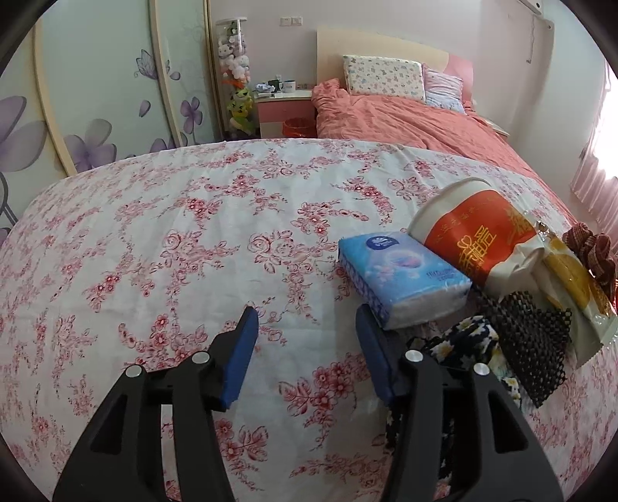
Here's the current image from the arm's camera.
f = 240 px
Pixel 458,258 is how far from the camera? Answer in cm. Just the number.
12.7

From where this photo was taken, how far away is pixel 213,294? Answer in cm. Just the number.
14.4

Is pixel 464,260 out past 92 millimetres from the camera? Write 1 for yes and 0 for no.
1

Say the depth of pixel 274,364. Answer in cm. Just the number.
11.7

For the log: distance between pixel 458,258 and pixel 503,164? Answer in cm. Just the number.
137.3

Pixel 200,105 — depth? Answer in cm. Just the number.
143.2

